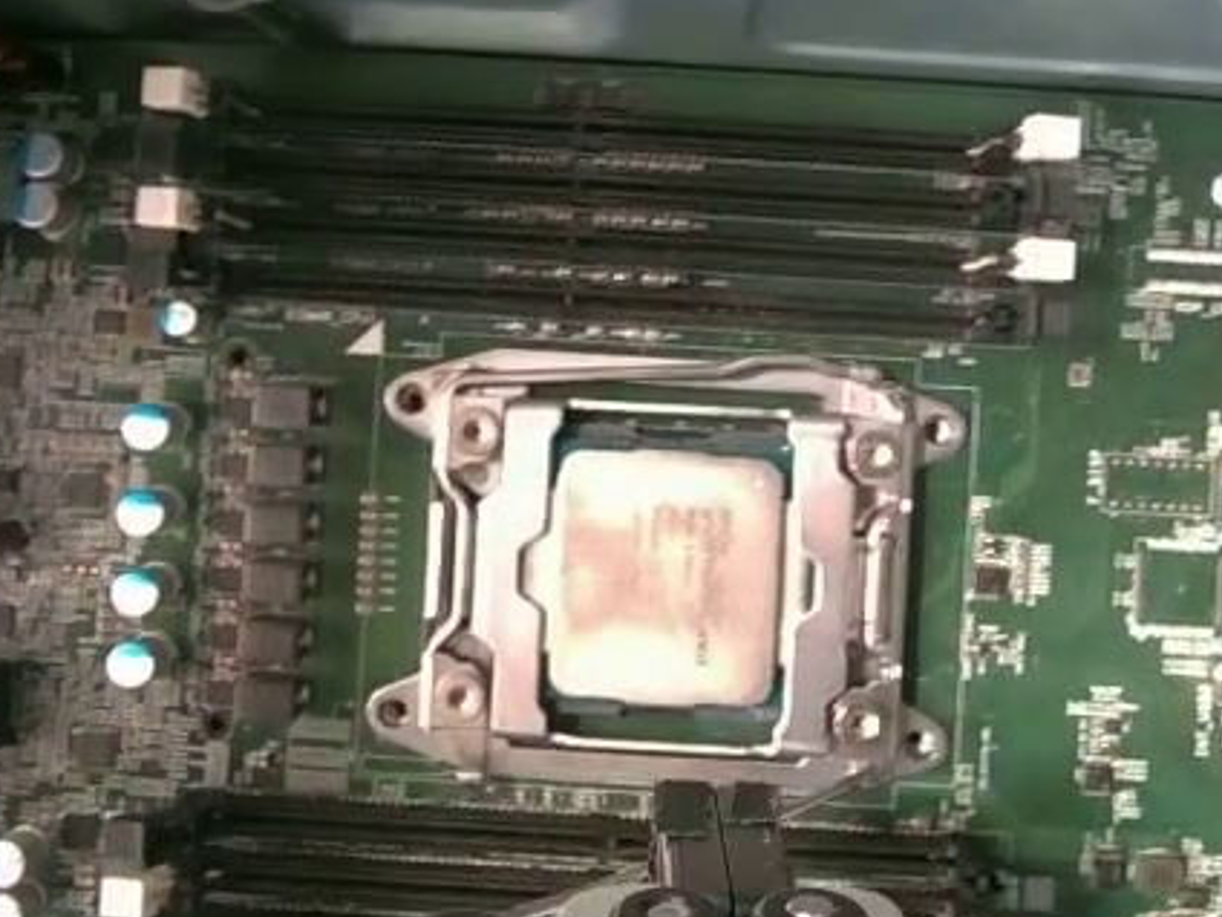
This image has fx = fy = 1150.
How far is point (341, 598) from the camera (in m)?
0.204
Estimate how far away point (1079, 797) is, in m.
0.203
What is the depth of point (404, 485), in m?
0.205
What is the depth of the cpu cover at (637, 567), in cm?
20.0
